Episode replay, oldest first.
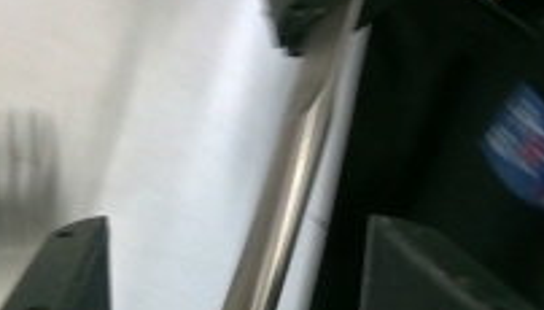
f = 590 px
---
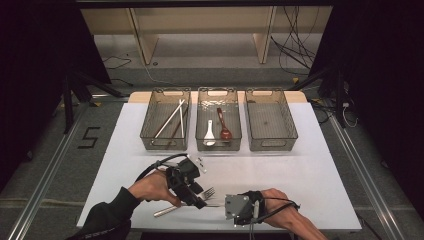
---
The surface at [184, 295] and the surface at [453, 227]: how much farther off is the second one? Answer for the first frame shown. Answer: 7.7cm.
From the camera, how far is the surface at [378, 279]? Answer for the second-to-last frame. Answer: 10.1cm.
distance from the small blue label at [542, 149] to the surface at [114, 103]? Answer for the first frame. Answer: 19.1cm.
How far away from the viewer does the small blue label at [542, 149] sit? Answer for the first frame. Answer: 27.5cm.
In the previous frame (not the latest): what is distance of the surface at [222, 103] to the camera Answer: 20.1cm.
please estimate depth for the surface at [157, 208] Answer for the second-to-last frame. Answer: 18.2cm.
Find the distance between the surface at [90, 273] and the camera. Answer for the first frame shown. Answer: 8.4cm.
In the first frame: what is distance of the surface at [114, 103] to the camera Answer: 18.4cm.
